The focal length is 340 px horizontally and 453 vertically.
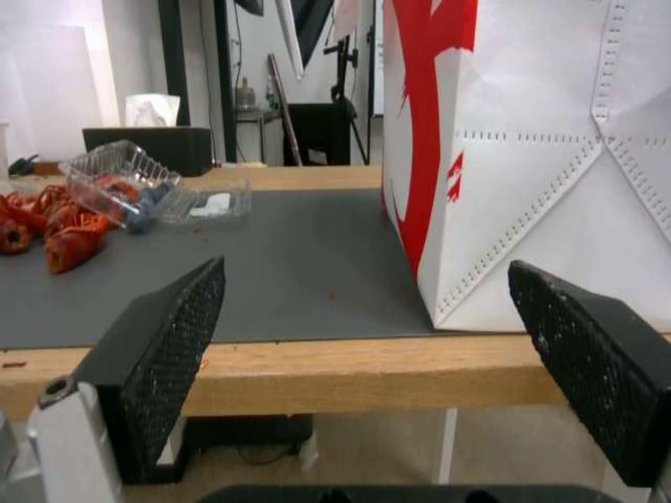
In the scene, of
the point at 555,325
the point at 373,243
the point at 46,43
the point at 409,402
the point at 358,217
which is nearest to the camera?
the point at 555,325

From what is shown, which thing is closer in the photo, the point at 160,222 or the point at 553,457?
the point at 160,222

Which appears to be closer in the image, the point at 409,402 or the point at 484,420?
the point at 409,402

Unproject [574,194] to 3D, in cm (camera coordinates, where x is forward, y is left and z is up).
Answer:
(20.1, -14.1, 2.6)

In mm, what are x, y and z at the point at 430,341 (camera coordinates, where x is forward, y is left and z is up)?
(218, -59, -43)

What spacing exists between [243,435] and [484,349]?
1.161 metres

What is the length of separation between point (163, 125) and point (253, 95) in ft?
4.442

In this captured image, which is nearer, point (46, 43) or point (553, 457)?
point (46, 43)

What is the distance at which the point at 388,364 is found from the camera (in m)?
0.200

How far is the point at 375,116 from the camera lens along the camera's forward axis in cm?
253.5

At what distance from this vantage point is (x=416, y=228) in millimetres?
257

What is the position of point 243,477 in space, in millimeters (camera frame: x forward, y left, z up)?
(1096, 308, -549)

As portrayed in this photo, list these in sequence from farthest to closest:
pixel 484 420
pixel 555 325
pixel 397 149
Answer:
1. pixel 484 420
2. pixel 397 149
3. pixel 555 325

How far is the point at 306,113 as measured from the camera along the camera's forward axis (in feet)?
8.992

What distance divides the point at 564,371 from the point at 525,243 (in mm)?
130

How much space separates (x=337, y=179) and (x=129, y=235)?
0.394 m

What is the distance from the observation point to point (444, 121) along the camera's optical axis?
205mm

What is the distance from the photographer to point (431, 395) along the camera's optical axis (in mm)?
197

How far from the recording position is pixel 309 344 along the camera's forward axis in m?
0.219

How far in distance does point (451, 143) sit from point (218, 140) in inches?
52.85

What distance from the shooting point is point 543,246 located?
0.684 ft

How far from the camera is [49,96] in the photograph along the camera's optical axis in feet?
2.457

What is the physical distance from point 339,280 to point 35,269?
30.3 centimetres
